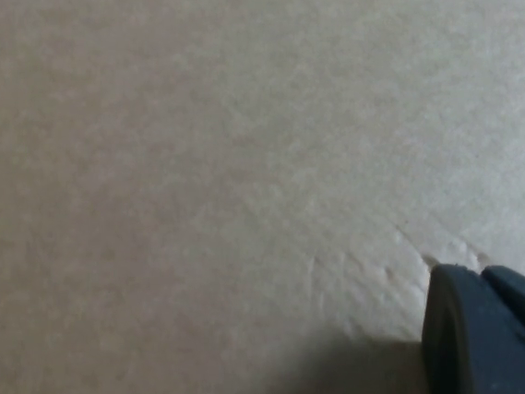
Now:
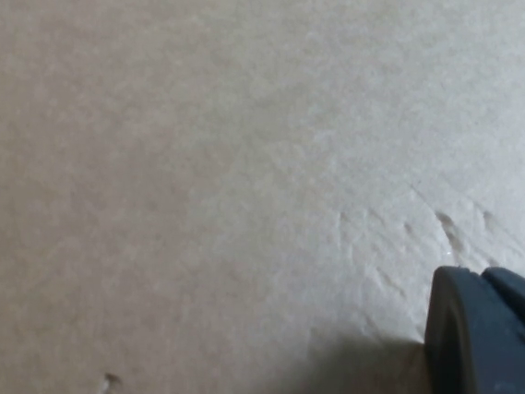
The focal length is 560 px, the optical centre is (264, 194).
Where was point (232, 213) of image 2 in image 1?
[195, 260]
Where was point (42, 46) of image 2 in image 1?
[17, 91]
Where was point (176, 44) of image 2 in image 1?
[155, 84]
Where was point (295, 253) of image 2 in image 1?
[260, 303]
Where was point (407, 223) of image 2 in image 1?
[388, 268]
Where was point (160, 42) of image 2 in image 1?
[138, 82]
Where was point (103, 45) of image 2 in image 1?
[79, 88]
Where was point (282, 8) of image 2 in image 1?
[271, 42]
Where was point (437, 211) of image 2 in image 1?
[424, 254]
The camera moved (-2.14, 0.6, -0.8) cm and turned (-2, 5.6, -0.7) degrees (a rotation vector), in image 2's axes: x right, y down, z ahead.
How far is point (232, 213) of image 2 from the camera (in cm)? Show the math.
Match in image 1: (195, 260)
Lens distortion: small
Corrected for the turn = (195, 260) rotated by (2, -5.6, 0.7) degrees = (138, 240)
Parallax in x = 138 - 232 = -94 px
Pixels from centre = 138 - 264 = -126 px
Depth = (focal length * move right - pixels from centre * move ahead) / parallax = (560 * (-2.14) - (-126) * (-0.8)) / (-94) = (-1198.4 - 100.8) / (-94) = -1299.2 / (-94) = 13.8 cm
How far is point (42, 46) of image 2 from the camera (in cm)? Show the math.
Match in image 1: (17, 91)
Lens distortion: small
Corrected for the turn = (17, 91) rotated by (2, -5.6, 0.7) degrees = (-52, 61)
Parallax in x = -52 - 42 = -94 px
Pixels from centre = -52 - 264 = -316 px
Depth = (focal length * move right - pixels from centre * move ahead) / parallax = (560 * (-2.14) - (-316) * (-0.8)) / (-94) = (-1198.4 - 252.8) / (-94) = -1451.2 / (-94) = 15.4 cm
